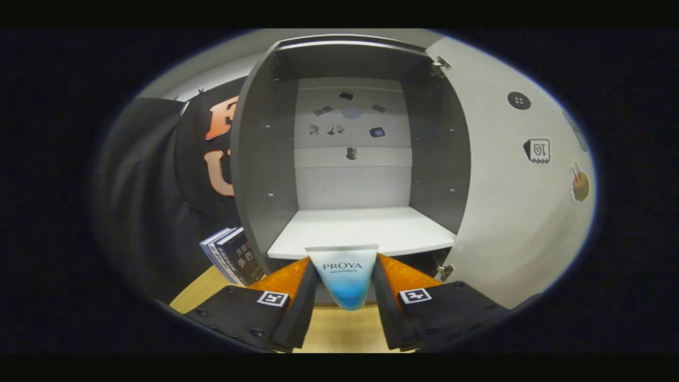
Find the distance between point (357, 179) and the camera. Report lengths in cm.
About 53.1cm.
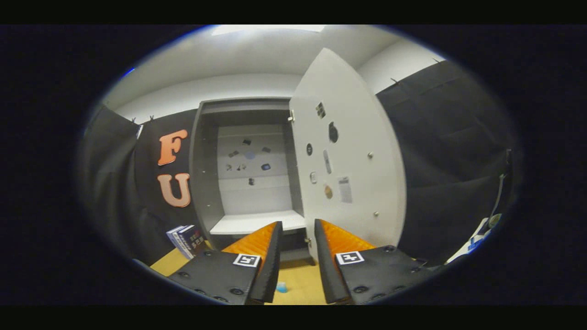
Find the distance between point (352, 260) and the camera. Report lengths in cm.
About 7.0cm.
